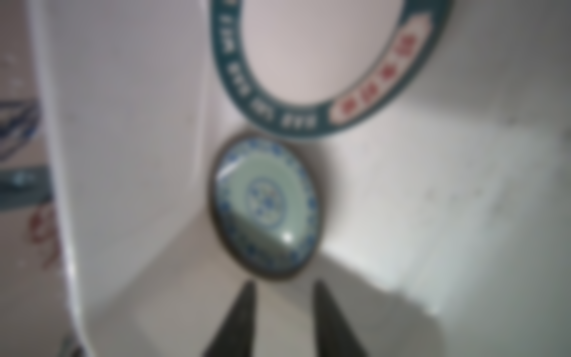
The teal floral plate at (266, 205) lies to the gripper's left.
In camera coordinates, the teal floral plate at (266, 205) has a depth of 22 centimetres.
